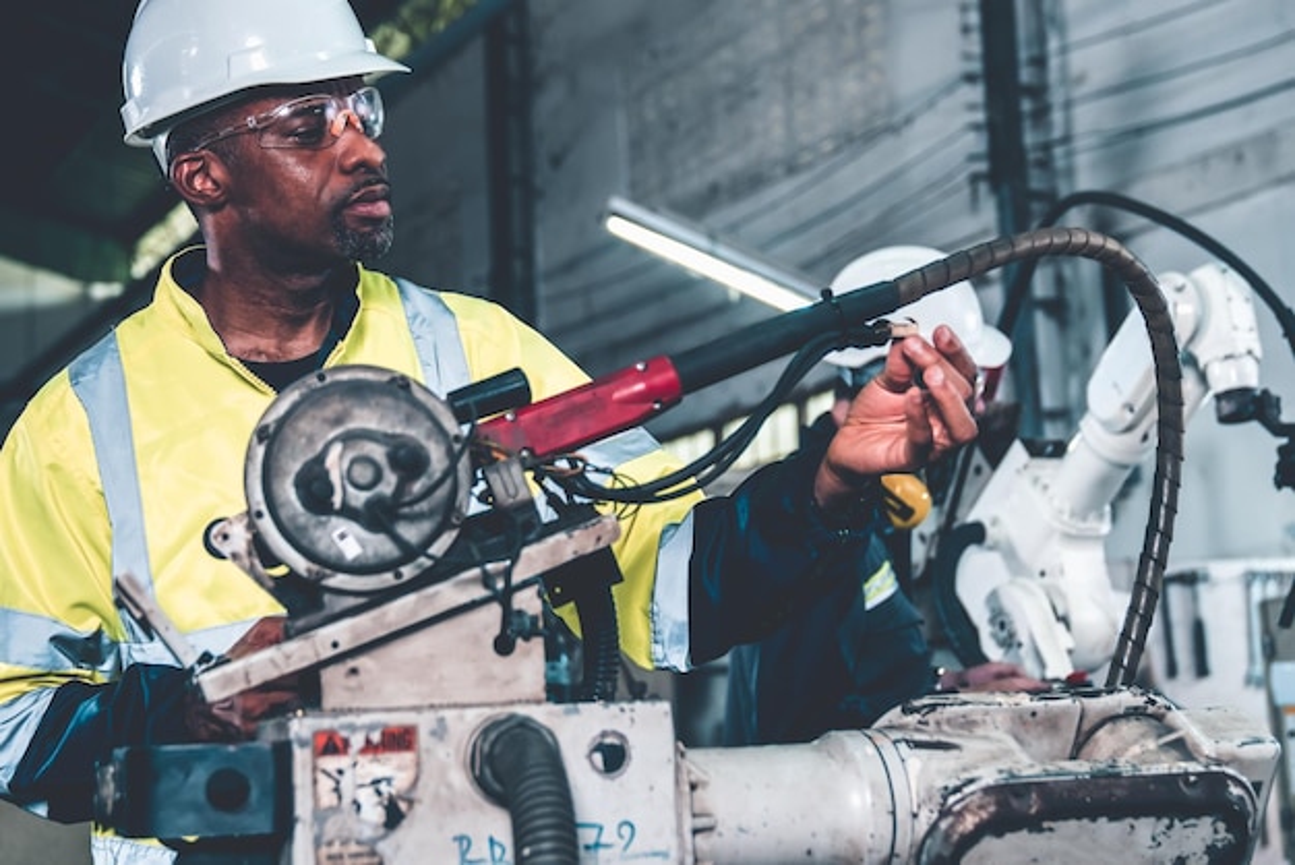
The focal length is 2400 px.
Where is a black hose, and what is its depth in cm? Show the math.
Position in the image: (592, 619)
Opposite edges: (582, 557), (605, 700)
Apparent size = √((605 - 582)² + (700 - 557)²) = 145 px
Actual size ≈ 12.3 cm
Distance from the camera = focal length · actual size / apparent size = 2400 · 12.3 / 145 = 203.6 cm
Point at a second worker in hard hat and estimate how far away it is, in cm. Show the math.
Position in the image: (869, 611)
Opposite edges: (824, 731), (940, 255)
Apparent size = √((940 - 824)² + (731 - 255)²) = 490 px
Actual size ≈ 63.4 cm
Distance from the camera = focal length · actual size / apparent size = 2400 · 63.4 / 490 = 310.5 cm
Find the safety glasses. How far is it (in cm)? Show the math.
Position in the image: (309, 121)
Opposite edges: (189, 147), (381, 108)
Apparent size = √((381 - 189)² + (147 - 108)²) = 196 px
Actual size ≈ 19.2 cm
Distance from the camera = focal length · actual size / apparent size = 2400 · 19.2 / 196 = 235.1 cm
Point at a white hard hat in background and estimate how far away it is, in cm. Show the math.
Position in the image: (923, 309)
Opposite edges: (838, 274), (1010, 344)
Apparent size = √((1010 - 838)² + (344 - 274)²) = 186 px
Actual size ≈ 26.9 cm
Distance from the camera = focal length · actual size / apparent size = 2400 · 26.9 / 186 = 347.1 cm
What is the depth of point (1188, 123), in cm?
444.7
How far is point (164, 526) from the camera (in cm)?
223.1
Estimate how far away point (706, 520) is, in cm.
214.7
